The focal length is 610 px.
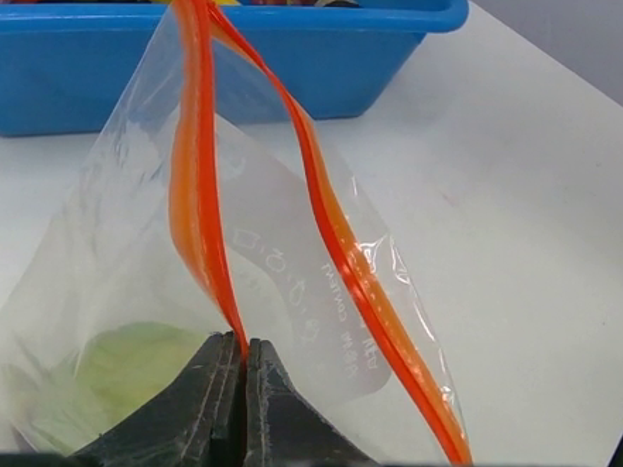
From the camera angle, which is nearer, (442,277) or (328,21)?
(328,21)

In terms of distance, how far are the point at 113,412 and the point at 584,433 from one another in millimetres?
336

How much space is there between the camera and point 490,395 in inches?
17.24

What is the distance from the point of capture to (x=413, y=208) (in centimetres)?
52.4

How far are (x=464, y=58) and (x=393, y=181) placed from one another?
0.221 meters

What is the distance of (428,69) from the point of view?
64.8 centimetres

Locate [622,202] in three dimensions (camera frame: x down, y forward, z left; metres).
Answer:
(-0.029, 0.616, -0.298)

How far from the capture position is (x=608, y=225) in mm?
589

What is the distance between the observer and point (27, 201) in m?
0.414

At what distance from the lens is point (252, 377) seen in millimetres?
113

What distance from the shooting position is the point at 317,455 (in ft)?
0.255

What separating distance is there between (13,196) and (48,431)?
0.179 meters

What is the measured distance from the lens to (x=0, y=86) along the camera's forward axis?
1.275ft

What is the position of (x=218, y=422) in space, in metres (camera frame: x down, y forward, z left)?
(0.029, 0.092, 0.014)

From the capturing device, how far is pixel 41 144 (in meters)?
0.446

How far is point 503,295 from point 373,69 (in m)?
0.207

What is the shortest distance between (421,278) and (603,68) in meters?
0.446

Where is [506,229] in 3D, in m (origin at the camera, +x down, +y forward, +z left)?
(-0.003, 0.544, -0.167)

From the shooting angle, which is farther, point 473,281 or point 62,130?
point 473,281

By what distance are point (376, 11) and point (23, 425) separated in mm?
353

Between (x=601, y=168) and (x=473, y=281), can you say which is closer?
(x=473, y=281)

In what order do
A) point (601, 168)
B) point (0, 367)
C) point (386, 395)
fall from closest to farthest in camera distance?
point (0, 367), point (386, 395), point (601, 168)

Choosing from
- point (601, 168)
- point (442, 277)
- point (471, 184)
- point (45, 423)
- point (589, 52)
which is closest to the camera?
point (45, 423)
